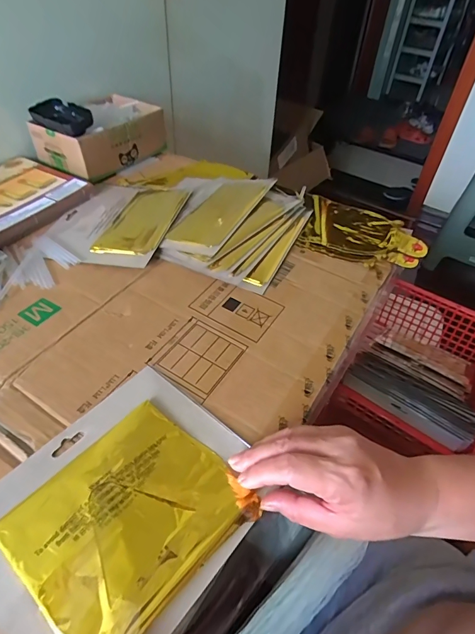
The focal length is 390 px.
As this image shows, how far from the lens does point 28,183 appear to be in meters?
0.589

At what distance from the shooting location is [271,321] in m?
0.431

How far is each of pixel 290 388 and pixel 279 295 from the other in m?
0.126

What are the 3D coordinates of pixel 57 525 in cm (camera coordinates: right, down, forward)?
(-12.5, 14.4, 27.1)

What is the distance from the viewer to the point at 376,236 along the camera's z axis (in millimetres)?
556

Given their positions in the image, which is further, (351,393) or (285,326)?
(351,393)

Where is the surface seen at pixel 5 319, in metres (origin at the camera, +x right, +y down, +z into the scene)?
(-0.246, 0.003, 0.414)

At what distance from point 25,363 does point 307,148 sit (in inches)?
75.91

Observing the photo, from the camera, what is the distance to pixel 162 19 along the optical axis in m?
0.747

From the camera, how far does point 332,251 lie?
1.742 ft

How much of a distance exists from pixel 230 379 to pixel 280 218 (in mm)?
254

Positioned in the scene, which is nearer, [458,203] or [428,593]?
[428,593]

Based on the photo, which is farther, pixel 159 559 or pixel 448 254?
pixel 448 254

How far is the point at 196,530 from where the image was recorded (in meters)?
0.275

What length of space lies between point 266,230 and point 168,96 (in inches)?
21.41

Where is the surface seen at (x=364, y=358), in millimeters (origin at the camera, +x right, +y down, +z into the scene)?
(227, 75, 697)

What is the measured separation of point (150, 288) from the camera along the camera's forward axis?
452mm

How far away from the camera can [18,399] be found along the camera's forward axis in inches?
13.70

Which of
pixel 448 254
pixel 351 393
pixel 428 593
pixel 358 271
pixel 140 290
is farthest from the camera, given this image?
pixel 448 254

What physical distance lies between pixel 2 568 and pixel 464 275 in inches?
80.33

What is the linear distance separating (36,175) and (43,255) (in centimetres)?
19.6

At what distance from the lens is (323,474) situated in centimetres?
25.3

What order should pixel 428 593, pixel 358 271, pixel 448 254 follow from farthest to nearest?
pixel 448 254
pixel 358 271
pixel 428 593
